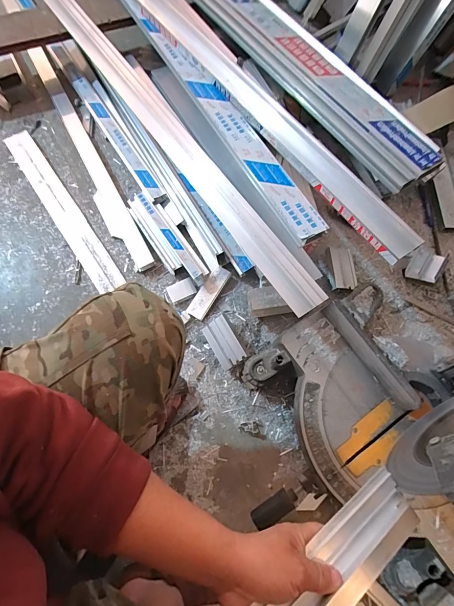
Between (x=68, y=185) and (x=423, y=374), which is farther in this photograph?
(x=68, y=185)

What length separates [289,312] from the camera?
2.555 feet

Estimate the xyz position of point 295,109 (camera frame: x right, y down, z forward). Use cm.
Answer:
(19.3, -54.8, 93.7)

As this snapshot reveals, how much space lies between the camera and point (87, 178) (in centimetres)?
91.8

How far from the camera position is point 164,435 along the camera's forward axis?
69.6 centimetres

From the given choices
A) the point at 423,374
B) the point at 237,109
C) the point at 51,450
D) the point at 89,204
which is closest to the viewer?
the point at 51,450

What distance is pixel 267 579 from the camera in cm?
29.6

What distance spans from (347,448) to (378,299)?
321 millimetres

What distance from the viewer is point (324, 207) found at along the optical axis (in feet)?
2.855

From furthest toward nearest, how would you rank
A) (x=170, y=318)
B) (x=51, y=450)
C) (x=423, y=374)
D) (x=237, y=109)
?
(x=237, y=109) → (x=423, y=374) → (x=170, y=318) → (x=51, y=450)

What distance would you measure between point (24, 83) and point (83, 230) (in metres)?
0.493

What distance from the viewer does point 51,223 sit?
34.45 inches

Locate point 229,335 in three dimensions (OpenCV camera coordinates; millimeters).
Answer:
(5, 71, 728)

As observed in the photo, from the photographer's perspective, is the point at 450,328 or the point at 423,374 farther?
the point at 450,328

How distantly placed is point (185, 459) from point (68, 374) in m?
0.446

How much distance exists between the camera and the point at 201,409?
0.726 m

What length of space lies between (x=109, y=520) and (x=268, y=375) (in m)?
0.436

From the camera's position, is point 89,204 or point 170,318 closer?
point 170,318

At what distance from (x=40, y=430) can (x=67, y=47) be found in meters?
1.162

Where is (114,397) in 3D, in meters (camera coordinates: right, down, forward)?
(-0.116, 0.098, 0.343)

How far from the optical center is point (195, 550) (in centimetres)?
29.8

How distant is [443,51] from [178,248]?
1.011m

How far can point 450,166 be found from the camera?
0.915 meters
